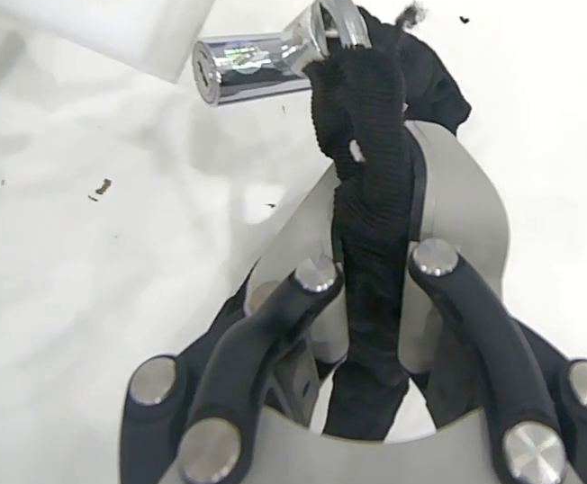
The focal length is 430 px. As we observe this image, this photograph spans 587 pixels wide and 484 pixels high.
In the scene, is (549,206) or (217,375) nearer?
(217,375)

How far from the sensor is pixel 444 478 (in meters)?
0.061

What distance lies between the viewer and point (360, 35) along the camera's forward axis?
90mm

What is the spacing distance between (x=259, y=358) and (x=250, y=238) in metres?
0.150

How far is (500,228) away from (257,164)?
152 mm

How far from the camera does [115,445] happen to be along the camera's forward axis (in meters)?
0.242

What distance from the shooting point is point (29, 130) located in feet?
0.713

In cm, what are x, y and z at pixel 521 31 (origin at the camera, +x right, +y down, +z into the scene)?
(12.0, -11.2, 20.0)

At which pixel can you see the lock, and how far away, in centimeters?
(248, 65), 10.7 centimeters

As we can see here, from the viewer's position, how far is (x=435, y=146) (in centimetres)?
9.1

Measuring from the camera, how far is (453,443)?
0.064m

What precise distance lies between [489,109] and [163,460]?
0.676 feet

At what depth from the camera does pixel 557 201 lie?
216 mm

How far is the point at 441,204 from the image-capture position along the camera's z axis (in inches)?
3.18

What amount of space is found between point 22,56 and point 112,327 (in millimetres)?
133

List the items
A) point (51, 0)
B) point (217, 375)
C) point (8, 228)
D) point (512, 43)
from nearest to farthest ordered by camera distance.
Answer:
point (217, 375) < point (51, 0) < point (512, 43) < point (8, 228)

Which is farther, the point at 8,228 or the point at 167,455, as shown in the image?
the point at 8,228

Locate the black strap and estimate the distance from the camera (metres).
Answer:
(367, 120), 0.082 metres

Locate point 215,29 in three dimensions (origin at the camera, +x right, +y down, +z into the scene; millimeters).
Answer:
(-41, -103, 207)
